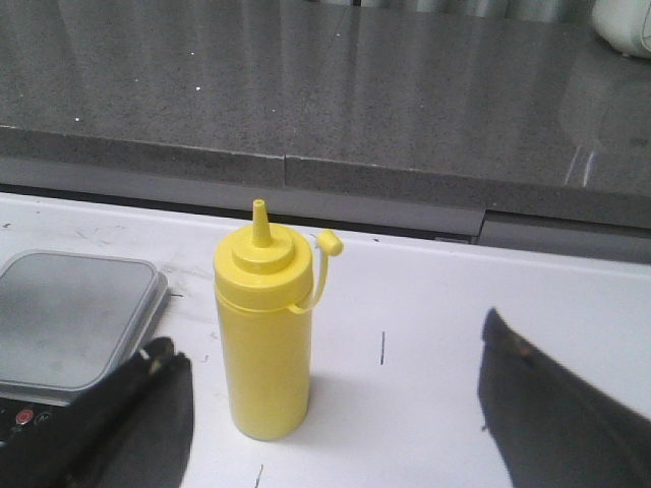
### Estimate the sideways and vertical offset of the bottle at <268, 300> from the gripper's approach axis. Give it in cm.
left: 3.5 centimetres, then down: 6.7 centimetres

